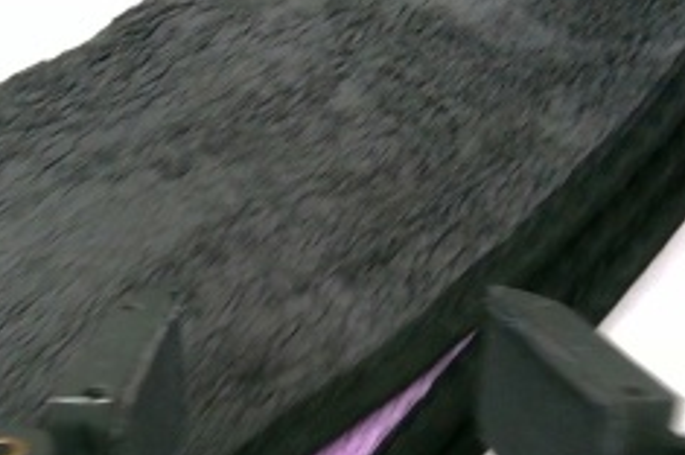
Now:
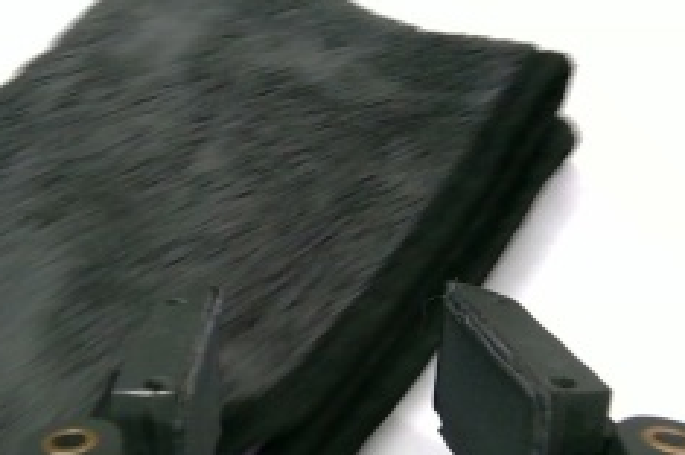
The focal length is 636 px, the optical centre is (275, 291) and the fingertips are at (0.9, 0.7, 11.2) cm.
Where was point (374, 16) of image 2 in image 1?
out of view
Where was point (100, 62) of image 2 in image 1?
[232, 1]
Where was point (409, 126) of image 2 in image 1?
[576, 76]
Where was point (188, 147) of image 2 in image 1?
[326, 82]
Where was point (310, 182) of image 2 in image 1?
[459, 126]
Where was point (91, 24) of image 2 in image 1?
out of view
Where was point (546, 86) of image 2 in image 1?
out of view
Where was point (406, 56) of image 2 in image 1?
[574, 1]
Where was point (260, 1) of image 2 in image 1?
out of view
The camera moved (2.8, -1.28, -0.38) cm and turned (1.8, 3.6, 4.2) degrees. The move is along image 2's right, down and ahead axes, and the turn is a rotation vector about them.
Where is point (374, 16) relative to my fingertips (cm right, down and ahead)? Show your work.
Match in image 1: out of view, so can't triangulate
Estimated depth ≈ 19.2 cm
Right of the camera = (x - centre x) * depth / focal length = (374 - 275) * 19.2 / 636 = 3.0 cm
Down from the camera = (y - centre y) * depth / focal length = (16 - 291) * 19.2 / 636 = -8.3 cm
Offset = (right, down, depth) - fingertips = (3.0, -8.3, 19.2) - (0.9, 0.7, 11.2) = (2.1, -9.0, 8.0) cm
Between the fingers? no
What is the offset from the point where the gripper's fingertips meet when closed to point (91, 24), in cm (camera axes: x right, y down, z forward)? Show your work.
Match in image 1: out of view, so can't triangulate
Estimated depth ≈ 20.9 cm
Right of the camera = (x - centre x) * depth / focal length = (91 - 275) * 20.9 / 636 = -6.0 cm
Down from the camera = (y - centre y) * depth / focal length = (24 - 291) * 20.9 / 636 = -8.8 cm
Offset = (right, down, depth) - fingertips = (-6.0, -8.8, 20.9) - (0.9, 0.7, 11.2) = (-6.9, -9.5, 9.7) cm
Between the fingers? no
